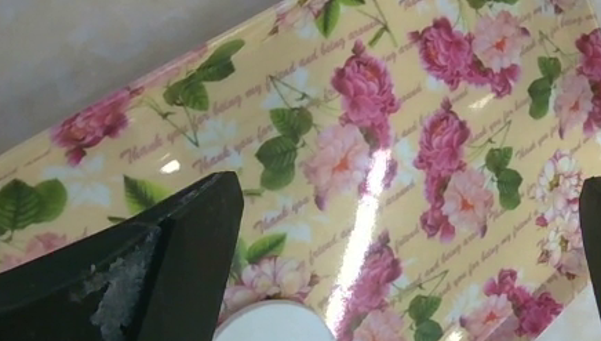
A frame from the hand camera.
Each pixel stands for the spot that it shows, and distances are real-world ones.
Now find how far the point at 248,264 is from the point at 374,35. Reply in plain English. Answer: About 0.113 m.
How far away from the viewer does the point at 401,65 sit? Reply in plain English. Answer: Approximately 0.271 m.
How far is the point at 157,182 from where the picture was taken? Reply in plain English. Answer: Somewhere near 0.240 m.
